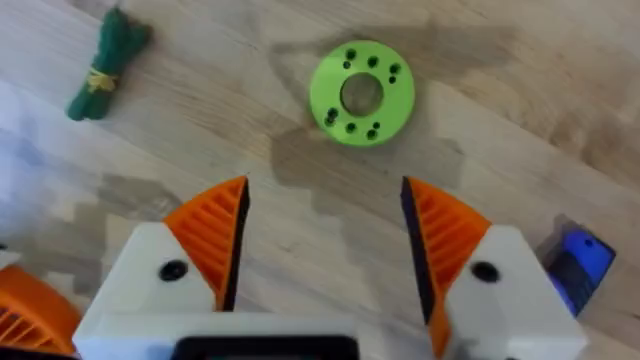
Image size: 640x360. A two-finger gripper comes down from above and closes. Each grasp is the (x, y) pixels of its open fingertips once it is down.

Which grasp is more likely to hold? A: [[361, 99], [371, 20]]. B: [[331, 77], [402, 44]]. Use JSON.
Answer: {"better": "A", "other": "finger_hits_object"}

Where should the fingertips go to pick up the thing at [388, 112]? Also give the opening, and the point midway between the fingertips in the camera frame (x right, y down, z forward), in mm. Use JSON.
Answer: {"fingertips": [[320, 140], [358, 97]], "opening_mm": 51, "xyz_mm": [13, -50, 330]}

